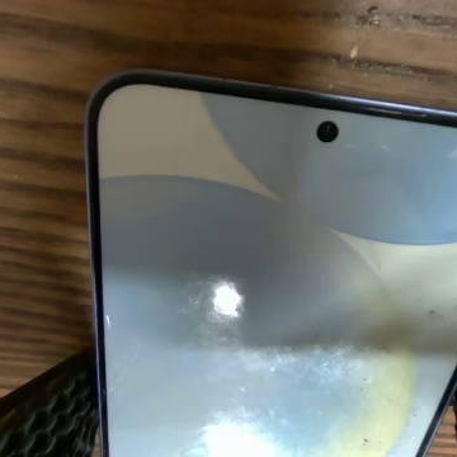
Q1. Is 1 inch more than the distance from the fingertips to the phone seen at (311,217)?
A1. no

